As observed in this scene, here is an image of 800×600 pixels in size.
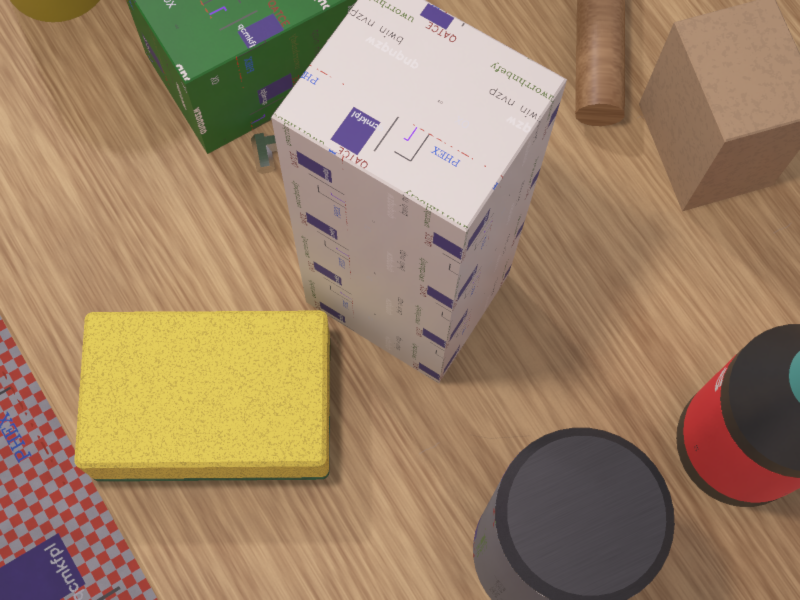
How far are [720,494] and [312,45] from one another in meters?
0.28

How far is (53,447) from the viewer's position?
1.29 m

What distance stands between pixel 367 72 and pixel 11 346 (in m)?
1.01

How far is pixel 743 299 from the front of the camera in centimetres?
60.0

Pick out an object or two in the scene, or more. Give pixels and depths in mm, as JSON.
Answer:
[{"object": "box", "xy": [725, 102], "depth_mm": 542}, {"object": "sponge", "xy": [204, 396], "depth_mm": 543}]

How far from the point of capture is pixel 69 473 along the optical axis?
1287 millimetres

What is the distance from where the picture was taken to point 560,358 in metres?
0.59

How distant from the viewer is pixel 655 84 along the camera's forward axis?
1.970 feet

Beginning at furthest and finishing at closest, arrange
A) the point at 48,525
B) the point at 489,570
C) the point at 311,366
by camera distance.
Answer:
the point at 48,525
the point at 311,366
the point at 489,570

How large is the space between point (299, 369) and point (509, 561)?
149 mm

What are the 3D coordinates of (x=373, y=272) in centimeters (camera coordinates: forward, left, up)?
(49.1, 1.1, 1.1)

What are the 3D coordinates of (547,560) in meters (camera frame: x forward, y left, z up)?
(0.439, -0.053, -0.094)

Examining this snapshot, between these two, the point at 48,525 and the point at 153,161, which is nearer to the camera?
the point at 153,161

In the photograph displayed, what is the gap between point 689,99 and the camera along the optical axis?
56.3cm

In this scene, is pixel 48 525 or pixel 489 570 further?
pixel 48 525

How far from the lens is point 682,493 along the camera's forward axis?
1.871ft

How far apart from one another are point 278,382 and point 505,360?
0.373ft

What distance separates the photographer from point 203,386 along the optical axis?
54.5 centimetres
